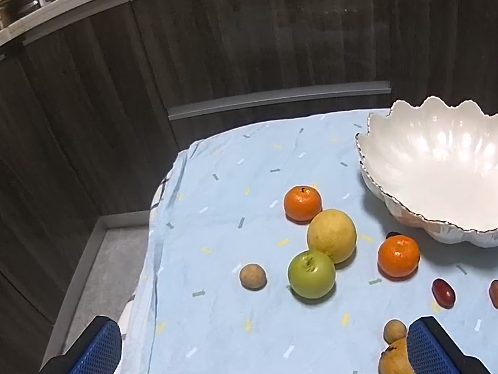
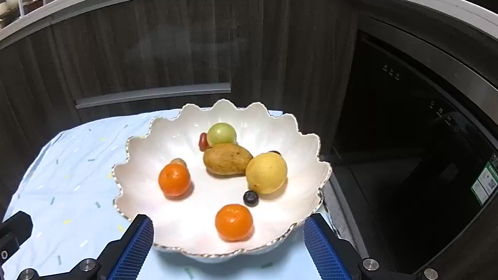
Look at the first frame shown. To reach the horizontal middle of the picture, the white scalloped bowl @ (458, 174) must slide left.
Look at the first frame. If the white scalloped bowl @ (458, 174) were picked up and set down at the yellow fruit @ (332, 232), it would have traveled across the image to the left.
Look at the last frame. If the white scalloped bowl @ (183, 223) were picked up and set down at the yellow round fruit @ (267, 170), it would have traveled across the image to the right.
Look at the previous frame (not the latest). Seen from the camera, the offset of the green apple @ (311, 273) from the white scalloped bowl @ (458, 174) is 238 millimeters to the left, 120 millimeters down and 112 millimeters back.
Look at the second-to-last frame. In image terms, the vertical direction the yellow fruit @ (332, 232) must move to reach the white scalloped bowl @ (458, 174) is up.
